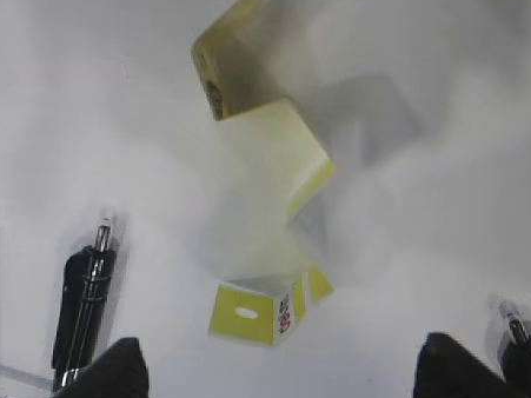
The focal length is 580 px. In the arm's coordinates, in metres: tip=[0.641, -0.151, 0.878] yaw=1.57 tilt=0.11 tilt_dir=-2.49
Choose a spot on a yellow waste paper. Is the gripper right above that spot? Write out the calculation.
Yellow waste paper: at (263, 206)
Going straight down, the gripper lands at: (288, 223)
Gap right in the image ≈ -0.008 m
Gap up in the image ≈ 0.006 m
Image right, in the arm's axes = (cos(yaw), sin(yaw)) = (cos(1.57), sin(1.57)) = (0.001, 1.000)
Image up, in the arm's axes = (-sin(yaw), cos(yaw)) = (-1.000, 0.001)
Move = gap right × image right + gap up × image up = -0.008 × (0.001, 1.000) + 0.006 × (-1.000, 0.001) = (-0.006, -0.008) m
Target = tip + move = (0.641, -0.151) + (-0.006, -0.008) = (0.635, -0.159) m
Length of the move = √((-0.006)² + (-0.008)²) = 0.010 m
Lined up (within 0.02 m)? 0.010 < 0.02, so yes
